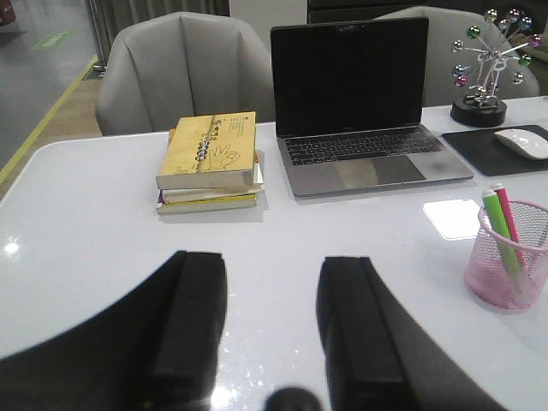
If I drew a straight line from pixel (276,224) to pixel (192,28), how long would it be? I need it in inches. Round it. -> About 28 in, straight-line.
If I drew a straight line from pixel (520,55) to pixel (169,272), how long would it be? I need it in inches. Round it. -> About 40 in, straight-line.
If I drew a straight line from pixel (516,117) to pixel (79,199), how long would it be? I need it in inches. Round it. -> About 35 in, straight-line.
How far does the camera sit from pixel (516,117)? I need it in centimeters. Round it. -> Roughly 90 cm.
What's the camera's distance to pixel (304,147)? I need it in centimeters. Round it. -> 80 cm, roughly.
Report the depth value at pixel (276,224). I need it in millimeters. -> It's roughly 623 mm from the lens.
